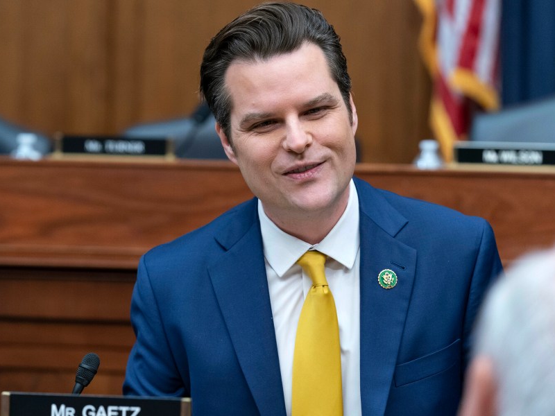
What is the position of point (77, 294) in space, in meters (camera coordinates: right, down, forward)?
(-0.59, 0.25, 4.87)

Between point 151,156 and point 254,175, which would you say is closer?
point 254,175

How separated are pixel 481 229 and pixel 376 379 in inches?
18.2

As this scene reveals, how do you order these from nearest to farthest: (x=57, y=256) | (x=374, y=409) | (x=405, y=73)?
(x=374, y=409) → (x=57, y=256) → (x=405, y=73)

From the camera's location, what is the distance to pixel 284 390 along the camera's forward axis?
10.8 feet

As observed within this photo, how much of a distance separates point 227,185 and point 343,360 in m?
1.82

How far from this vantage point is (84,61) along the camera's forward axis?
950 cm

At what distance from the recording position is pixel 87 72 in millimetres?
9515

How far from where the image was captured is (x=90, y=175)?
5121 mm

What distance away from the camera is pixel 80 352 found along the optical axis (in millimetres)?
4844

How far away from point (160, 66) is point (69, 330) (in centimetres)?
467

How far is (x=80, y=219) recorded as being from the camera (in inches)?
200

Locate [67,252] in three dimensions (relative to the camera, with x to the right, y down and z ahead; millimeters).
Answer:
(-624, 133, 4961)

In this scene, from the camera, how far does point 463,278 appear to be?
3.34 metres

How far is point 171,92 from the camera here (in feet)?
30.9

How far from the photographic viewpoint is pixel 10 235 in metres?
5.08

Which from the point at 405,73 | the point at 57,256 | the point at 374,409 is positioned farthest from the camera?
the point at 405,73

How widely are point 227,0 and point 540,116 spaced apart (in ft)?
10.3

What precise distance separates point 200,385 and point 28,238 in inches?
72.6

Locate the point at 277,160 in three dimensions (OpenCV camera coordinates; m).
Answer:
(0.00, -0.09, 3.28)

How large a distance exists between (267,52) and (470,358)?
0.72 metres

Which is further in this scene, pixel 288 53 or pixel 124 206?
pixel 124 206
